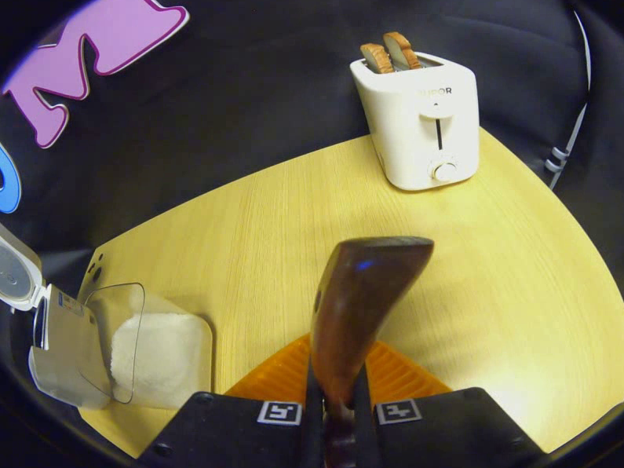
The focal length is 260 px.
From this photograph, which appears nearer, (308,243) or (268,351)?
(268,351)

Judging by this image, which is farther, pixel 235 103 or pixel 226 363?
pixel 235 103

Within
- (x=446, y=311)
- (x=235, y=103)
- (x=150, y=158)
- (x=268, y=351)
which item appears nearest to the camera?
(x=446, y=311)

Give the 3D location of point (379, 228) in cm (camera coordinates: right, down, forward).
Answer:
(8.0, -0.8, 29.2)

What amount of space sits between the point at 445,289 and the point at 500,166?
0.22 meters

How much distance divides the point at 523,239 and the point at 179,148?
20.51 inches

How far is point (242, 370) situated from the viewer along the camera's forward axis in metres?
0.23

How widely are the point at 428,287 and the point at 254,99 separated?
0.37m

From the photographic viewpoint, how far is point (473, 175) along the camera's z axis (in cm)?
28.2

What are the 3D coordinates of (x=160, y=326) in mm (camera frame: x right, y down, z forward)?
(-153, 105, 205)

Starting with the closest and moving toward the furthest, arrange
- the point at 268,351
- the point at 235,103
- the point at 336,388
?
the point at 336,388 → the point at 268,351 → the point at 235,103

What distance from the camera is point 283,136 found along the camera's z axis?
0.41m

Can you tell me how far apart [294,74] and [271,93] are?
0.161ft

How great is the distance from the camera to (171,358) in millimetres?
201

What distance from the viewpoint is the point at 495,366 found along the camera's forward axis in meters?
0.14

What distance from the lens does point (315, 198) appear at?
1.218 feet

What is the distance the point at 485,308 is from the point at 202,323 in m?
0.31

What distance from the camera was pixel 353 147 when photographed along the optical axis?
1.384 feet

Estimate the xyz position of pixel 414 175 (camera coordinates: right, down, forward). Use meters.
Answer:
(0.119, -0.078, 0.273)

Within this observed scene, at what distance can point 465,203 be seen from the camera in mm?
262

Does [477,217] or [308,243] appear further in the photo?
[308,243]

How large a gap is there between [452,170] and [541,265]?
0.529ft

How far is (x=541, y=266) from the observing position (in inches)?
6.83
